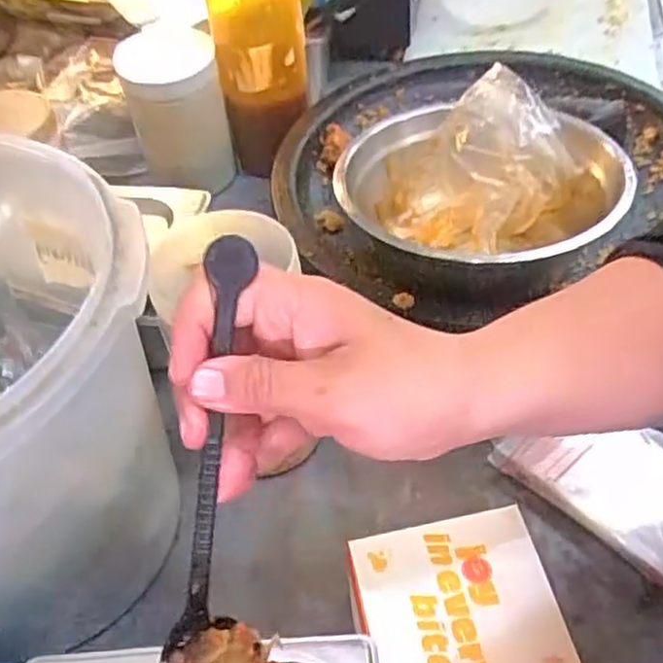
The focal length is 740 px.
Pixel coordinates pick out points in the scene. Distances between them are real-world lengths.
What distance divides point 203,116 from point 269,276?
481 mm

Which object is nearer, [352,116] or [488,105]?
[488,105]

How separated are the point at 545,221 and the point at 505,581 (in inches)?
12.60

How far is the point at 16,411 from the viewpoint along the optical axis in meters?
0.30

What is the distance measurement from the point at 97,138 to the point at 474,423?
61.6 centimetres

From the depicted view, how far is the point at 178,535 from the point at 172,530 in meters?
0.01

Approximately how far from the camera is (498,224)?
2.008 ft

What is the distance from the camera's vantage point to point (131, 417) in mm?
413

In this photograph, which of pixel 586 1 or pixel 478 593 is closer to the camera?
pixel 478 593

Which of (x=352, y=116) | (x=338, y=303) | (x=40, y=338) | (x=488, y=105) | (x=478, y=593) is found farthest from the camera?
(x=352, y=116)

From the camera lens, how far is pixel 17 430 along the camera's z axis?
29.6 cm

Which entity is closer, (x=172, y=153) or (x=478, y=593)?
(x=478, y=593)

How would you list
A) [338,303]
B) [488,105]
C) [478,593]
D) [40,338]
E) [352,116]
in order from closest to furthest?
[338,303]
[478,593]
[40,338]
[488,105]
[352,116]

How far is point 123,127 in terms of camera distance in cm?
78.2

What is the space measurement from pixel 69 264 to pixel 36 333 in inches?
3.23

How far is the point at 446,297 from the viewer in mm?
575

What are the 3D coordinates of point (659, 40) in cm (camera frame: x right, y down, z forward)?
(39.0, -34.1, 91.3)

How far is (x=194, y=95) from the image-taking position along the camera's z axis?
2.283 feet

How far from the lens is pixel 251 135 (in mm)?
754

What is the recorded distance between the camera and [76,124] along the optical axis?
2.513 ft

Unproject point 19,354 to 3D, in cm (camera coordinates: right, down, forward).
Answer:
(-22.3, 1.8, 53.6)

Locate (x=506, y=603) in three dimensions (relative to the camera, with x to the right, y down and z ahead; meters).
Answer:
(0.100, 0.156, 0.408)

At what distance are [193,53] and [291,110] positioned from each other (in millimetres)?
101
